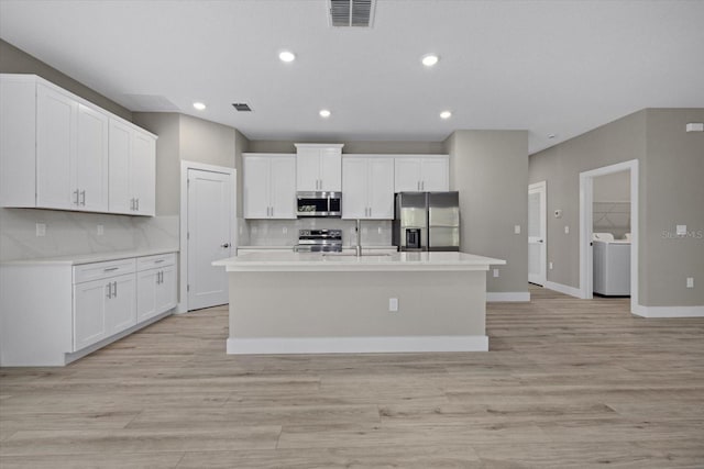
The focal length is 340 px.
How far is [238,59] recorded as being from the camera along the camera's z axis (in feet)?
10.6

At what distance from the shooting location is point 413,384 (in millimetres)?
2488

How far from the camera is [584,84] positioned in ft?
12.2

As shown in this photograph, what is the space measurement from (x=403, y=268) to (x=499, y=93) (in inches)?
98.2

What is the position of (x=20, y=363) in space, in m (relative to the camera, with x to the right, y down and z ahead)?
(-2.77, 1.08, 2.85)

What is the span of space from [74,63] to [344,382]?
3.91 m

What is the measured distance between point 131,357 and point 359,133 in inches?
170

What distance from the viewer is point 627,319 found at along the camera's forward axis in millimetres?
4383

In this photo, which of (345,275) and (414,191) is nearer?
(345,275)

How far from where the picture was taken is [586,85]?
3744mm

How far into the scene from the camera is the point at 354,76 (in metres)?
3.56

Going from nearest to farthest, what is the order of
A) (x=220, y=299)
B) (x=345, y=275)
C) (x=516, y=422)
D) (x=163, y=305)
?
1. (x=516, y=422)
2. (x=345, y=275)
3. (x=163, y=305)
4. (x=220, y=299)

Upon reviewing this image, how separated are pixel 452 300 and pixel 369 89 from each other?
8.21 feet

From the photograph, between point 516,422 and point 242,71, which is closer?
point 516,422

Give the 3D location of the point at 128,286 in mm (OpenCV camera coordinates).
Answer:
(-2372, 548, 3607)

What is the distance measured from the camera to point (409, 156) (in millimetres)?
5711

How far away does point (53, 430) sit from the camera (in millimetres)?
1949

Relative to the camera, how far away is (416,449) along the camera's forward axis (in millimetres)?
1765

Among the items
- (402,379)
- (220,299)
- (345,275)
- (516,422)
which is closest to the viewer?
(516,422)

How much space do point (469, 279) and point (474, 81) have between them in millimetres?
2142

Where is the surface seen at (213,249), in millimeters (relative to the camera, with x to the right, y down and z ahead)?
(-2065, 230, 5094)

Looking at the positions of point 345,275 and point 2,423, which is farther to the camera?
point 345,275

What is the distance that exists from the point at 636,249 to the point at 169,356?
228 inches
